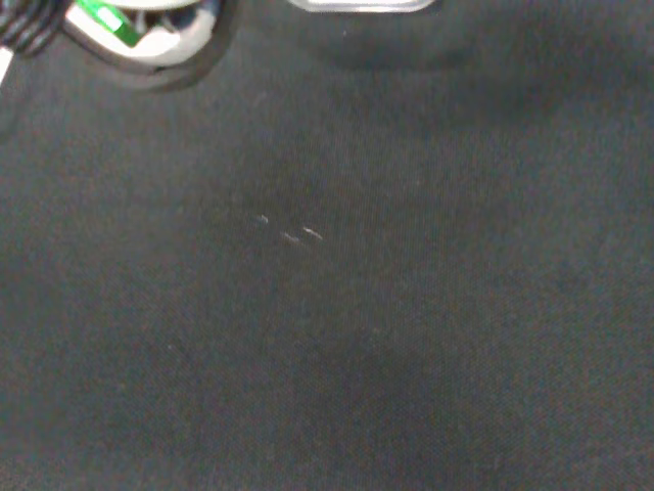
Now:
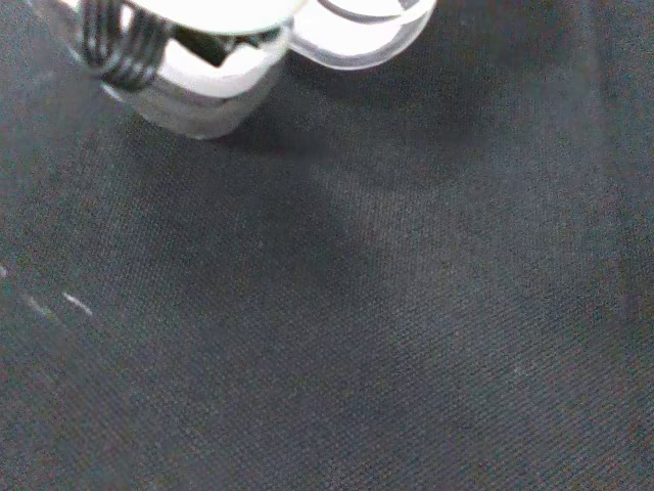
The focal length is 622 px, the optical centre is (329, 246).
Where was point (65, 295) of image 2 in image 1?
[305, 228]
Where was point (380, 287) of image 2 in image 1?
[504, 199]
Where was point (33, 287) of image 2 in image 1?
[283, 228]
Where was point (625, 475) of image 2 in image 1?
out of view
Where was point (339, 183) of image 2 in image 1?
[467, 132]
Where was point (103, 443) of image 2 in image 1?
[342, 311]
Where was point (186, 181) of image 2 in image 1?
[362, 148]
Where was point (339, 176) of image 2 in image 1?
[466, 127]
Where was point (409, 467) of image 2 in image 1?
[537, 310]
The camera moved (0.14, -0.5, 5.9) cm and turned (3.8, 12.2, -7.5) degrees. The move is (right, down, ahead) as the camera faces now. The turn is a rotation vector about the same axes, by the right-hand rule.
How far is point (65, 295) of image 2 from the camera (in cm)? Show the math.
Match in image 1: (305, 228)
Lens distortion: small
Without the rotation = (305, 228) rotated by (-3.8, -12.2, 7.5) degrees = (169, 257)
Disparity in x = 169 - 65 = 104 px
Pixels from centre = 169 - 329 = -160 px
Depth = (focal length · move right - pixels from centre · move ahead) / disparity = (622 · 0.14 - (-160) · 5.9) / 104 = (87.08 - (-944)) / 104 = 1031.08 / 104 = 9.9 cm
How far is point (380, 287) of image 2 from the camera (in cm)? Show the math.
Match in image 1: (504, 199)
Lens distortion: small
Without the rotation = (504, 199) rotated by (-3.8, -12.2, 7.5) degrees = (369, 255)
Disparity in y = 255 - 287 = -32 px
Pixels from centre = 255 - 246 = 9 px
Depth = (focal length · move down - pixels from centre · move ahead) / disparity = (622 · (-0.5) - 9 · 5.9) / (-32) = (-311 - 53.1) / (-32) = -364.1 / (-32) = 11.4 cm
